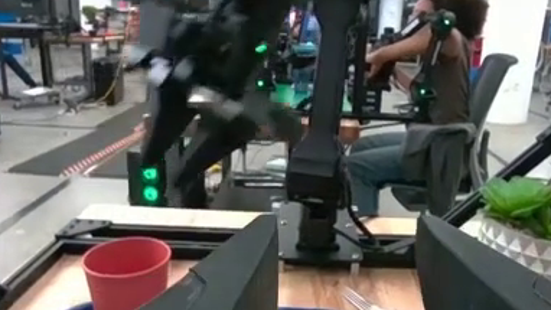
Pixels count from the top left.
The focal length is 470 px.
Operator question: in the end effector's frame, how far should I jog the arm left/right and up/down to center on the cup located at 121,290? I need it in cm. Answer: The gripper should go 18.5 centimeters to the left and 19.8 centimeters down.
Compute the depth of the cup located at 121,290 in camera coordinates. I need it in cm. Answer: Somewhere near 41.6 centimeters.
